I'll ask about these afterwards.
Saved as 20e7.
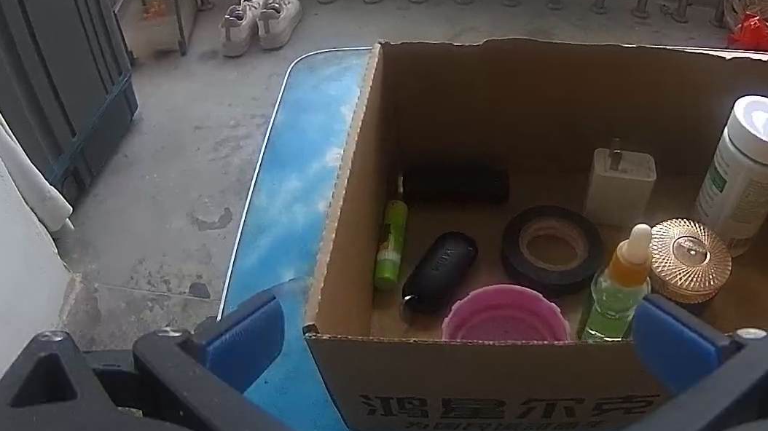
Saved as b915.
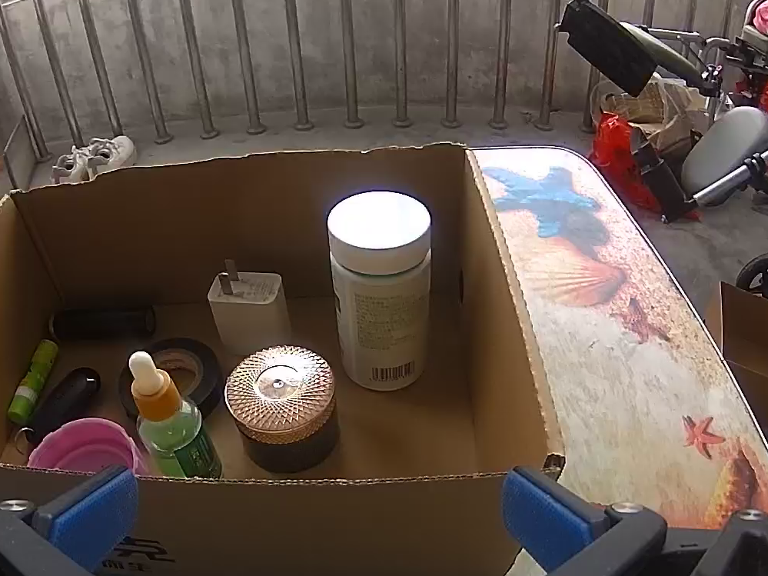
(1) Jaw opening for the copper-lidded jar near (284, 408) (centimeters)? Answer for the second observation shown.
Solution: The width of the copper-lidded jar near (284, 408) is 5.6 centimetres.
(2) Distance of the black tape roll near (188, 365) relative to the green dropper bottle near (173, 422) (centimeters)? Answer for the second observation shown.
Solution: The black tape roll near (188, 365) lies at a distance from the green dropper bottle near (173, 422) of about 9.8 centimetres.
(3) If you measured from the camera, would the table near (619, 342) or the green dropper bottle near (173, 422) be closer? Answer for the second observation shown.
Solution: Of the table near (619, 342) and the green dropper bottle near (173, 422), nearest the camera position is the green dropper bottle.
